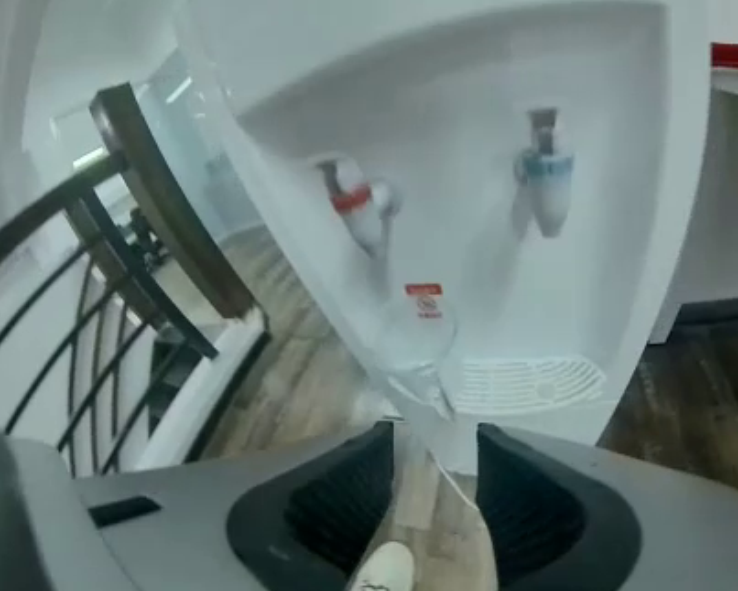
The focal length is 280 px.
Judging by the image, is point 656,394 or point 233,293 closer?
point 656,394

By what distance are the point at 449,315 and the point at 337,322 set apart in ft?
0.357

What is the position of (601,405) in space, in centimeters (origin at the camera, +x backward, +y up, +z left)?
(-21.5, -11.8, -23.5)

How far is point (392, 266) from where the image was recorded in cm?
22.9

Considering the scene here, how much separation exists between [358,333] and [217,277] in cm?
120.2

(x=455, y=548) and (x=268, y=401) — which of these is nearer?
(x=455, y=548)

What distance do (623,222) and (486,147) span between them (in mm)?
98

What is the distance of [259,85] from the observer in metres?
0.138

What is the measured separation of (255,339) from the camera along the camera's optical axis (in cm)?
132.4

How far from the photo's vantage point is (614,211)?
0.122m

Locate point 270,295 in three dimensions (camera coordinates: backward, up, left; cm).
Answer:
(-166.6, -0.1, 58.8)

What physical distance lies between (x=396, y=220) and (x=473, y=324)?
12.0 cm

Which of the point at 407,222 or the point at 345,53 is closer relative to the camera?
the point at 345,53

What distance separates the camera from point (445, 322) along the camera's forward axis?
252 mm

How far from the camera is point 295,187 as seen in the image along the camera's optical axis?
0.196m

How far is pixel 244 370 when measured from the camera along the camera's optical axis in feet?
4.072

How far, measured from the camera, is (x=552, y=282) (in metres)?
0.180
